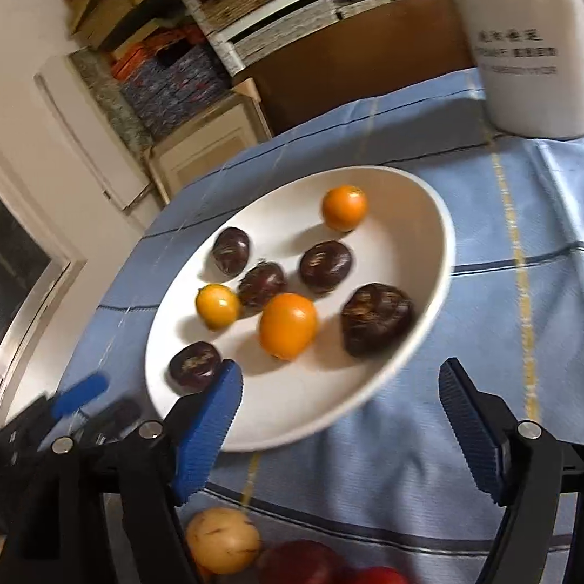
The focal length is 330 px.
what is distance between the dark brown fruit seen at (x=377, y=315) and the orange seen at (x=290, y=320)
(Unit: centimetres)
About 5.2 centimetres apart.
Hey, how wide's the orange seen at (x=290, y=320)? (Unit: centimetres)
3.4 centimetres, roughly.
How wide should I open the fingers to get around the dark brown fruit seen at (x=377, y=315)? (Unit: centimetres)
4.1 centimetres wide.
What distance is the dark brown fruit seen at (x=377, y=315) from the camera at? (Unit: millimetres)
The dark brown fruit seen at (x=377, y=315) sits about 173 millimetres away.
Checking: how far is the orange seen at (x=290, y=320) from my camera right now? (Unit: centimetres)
It's about 19.0 centimetres away.
